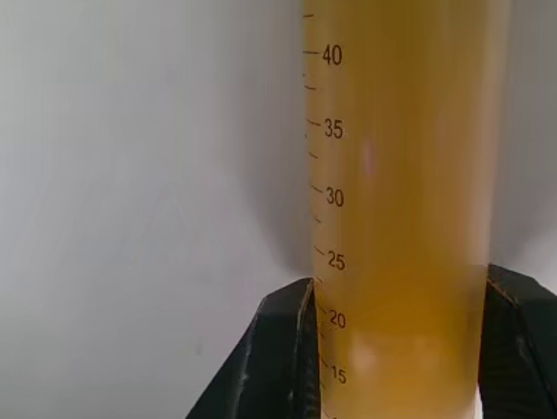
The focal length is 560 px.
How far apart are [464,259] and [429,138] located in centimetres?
1.9

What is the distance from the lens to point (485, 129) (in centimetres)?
7.1

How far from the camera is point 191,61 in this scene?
101mm

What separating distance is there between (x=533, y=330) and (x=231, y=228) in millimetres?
62

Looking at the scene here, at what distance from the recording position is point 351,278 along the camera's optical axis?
7.8 cm

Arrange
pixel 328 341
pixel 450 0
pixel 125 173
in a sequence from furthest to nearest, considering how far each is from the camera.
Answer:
pixel 125 173
pixel 328 341
pixel 450 0

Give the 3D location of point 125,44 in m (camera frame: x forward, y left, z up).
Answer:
(0.103, 0.027, 0.029)

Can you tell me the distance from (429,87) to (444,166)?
1.0 centimetres

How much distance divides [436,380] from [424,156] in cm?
3.5

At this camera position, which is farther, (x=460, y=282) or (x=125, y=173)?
(x=125, y=173)

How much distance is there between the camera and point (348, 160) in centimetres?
7.3

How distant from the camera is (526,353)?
65 millimetres

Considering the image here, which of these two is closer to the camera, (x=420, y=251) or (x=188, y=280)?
(x=420, y=251)

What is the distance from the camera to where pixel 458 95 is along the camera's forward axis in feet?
0.222

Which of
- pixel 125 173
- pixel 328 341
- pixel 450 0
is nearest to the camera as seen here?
pixel 450 0

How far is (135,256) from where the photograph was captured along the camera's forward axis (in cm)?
11.6

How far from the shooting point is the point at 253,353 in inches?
2.77

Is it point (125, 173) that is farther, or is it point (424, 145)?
point (125, 173)

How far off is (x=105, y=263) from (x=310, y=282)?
49 millimetres

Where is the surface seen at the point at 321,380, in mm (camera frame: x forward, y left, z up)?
(89, -7, -28)

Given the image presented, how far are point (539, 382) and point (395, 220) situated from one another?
0.027 meters

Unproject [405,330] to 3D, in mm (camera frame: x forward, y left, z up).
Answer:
(77, -18, -17)

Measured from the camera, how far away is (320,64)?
0.239 ft
